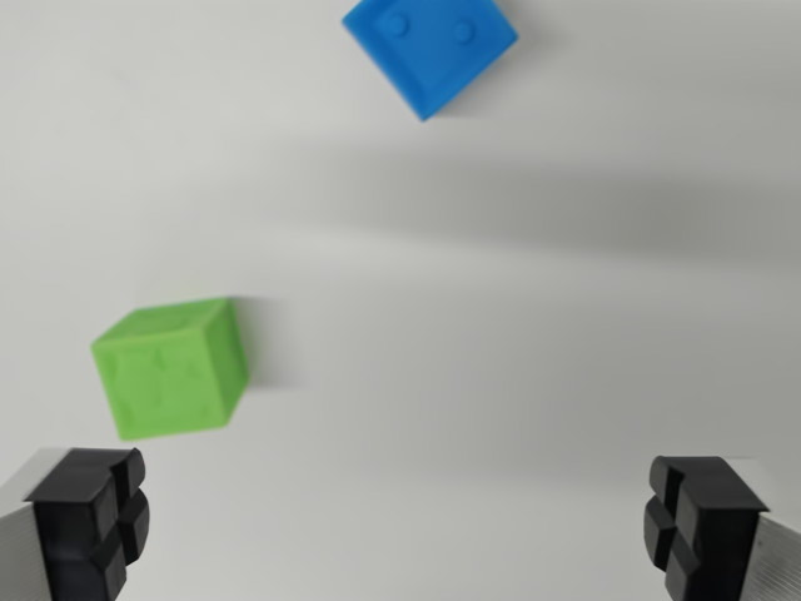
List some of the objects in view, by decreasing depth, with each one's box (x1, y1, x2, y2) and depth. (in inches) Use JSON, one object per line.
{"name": "green cube", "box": [91, 299, 248, 439], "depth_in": 12.2}
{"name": "blue block", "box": [343, 0, 517, 120], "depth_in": 10.8}

